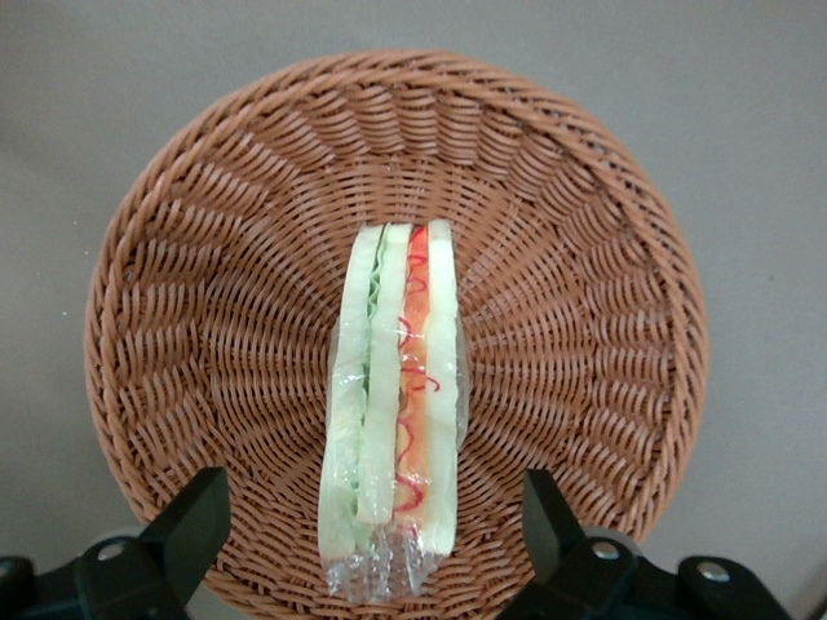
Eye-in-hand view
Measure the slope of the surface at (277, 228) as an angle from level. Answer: 3°
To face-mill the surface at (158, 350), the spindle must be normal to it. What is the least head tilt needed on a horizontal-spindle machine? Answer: 28°
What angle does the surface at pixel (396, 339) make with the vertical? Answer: 51°
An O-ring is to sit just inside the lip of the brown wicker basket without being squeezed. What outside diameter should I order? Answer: 26.3 cm
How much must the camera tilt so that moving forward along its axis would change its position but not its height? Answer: 81°
